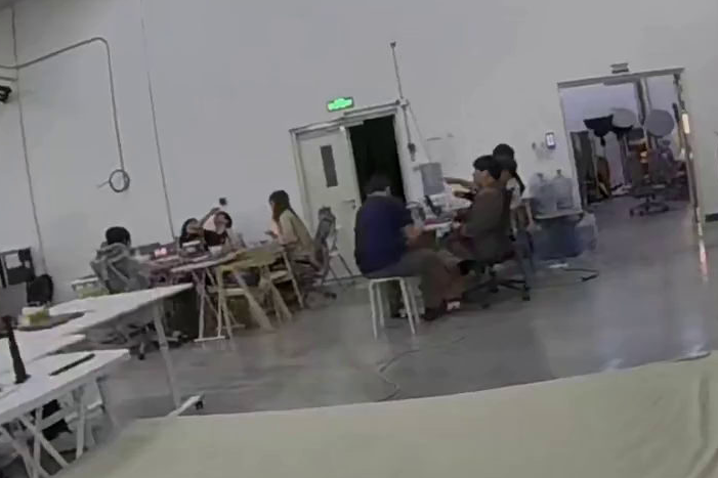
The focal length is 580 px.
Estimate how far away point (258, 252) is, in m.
5.415
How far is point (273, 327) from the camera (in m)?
5.459
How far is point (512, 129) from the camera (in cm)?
714.3
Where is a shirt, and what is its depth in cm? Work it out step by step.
Pixel: (381, 216)
Opposite edges: (382, 193), (382, 268)
Size in the image = 268 − 193 = 75 px
Actual size ≈ 55.6 cm
Depth = focal length × actual size ÷ size in the image = 580 × 55.6 ÷ 75 = 430.0 cm
